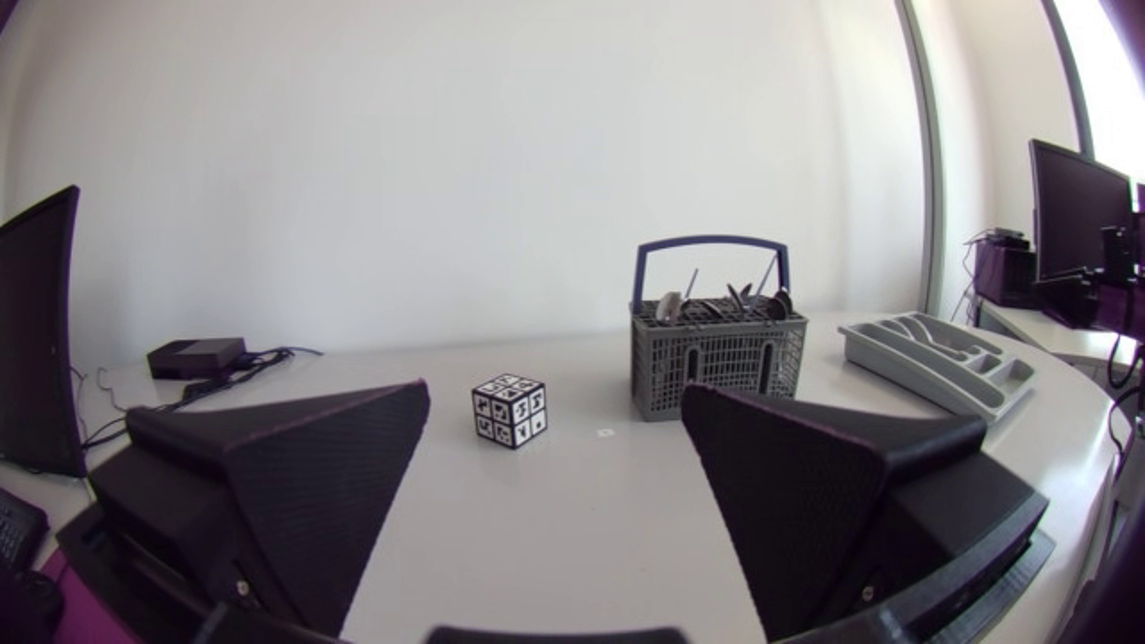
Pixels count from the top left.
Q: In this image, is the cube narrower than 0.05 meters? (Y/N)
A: N
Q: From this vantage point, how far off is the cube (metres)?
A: 0.416 meters
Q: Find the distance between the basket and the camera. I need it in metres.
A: 0.450 meters
